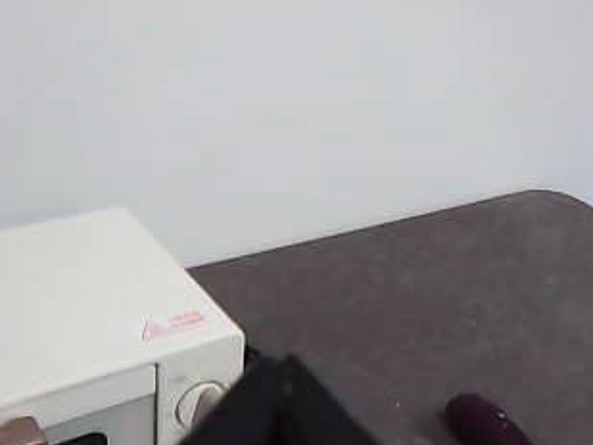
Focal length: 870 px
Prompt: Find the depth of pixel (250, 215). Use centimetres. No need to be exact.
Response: roughly 104 centimetres

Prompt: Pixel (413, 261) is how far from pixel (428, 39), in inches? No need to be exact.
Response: roughly 11 inches

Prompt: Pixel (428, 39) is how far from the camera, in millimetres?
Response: roughly 1065 millimetres

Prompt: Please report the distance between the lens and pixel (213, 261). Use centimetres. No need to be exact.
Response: roughly 104 centimetres

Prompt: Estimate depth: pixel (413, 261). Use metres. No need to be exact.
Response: roughly 1.07 metres

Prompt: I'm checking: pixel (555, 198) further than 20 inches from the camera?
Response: yes

